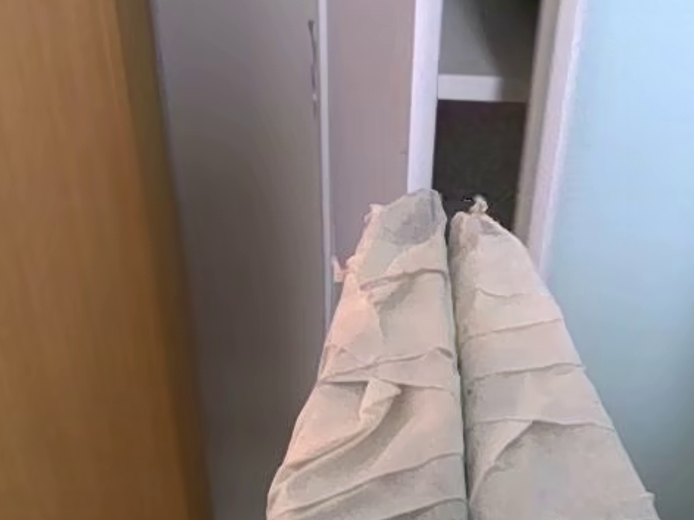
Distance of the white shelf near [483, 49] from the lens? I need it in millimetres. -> 525 mm.
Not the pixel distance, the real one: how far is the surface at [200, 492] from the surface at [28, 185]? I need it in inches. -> 10 in.
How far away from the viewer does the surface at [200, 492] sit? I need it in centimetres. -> 60 cm.
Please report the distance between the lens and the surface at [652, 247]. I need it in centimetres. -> 59 cm.
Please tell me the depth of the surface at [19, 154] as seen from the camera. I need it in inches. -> 17 in.
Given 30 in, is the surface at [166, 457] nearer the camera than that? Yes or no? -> Yes.
